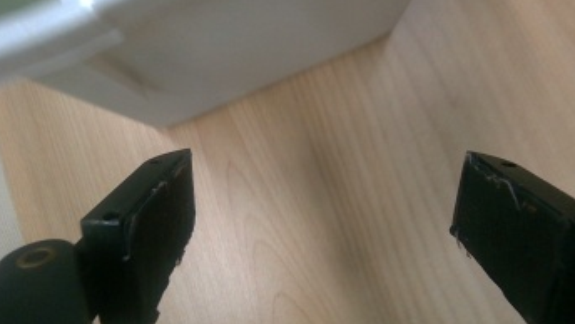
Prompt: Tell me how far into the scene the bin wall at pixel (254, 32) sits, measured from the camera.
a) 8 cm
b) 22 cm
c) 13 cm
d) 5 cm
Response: c

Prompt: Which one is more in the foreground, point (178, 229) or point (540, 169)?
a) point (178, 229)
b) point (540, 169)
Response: a

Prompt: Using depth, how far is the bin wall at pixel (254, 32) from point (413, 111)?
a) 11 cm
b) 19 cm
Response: a

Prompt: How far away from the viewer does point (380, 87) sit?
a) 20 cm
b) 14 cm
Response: a

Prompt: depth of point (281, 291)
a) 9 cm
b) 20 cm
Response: b

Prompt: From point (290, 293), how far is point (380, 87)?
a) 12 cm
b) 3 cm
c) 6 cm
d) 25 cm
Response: a

